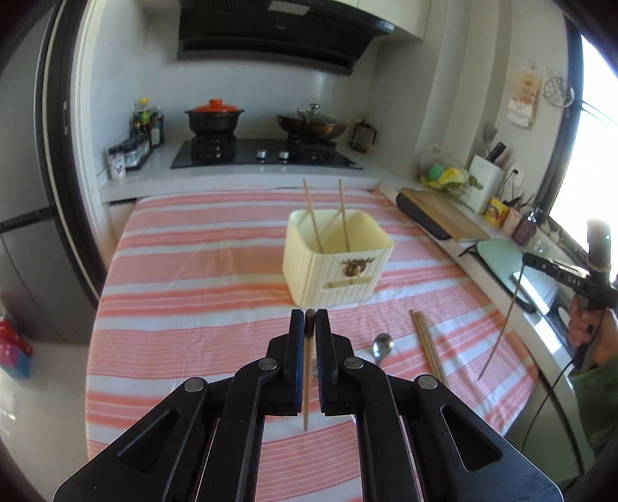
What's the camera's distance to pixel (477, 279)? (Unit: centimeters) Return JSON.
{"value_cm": 52.8}
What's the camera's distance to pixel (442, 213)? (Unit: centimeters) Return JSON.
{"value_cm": 69.5}
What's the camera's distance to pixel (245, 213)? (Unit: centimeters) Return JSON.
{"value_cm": 61.2}
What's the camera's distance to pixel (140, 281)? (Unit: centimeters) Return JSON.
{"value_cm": 37.1}
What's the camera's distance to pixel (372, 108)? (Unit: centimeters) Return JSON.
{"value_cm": 115.1}
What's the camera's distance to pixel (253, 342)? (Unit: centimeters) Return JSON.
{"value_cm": 33.7}
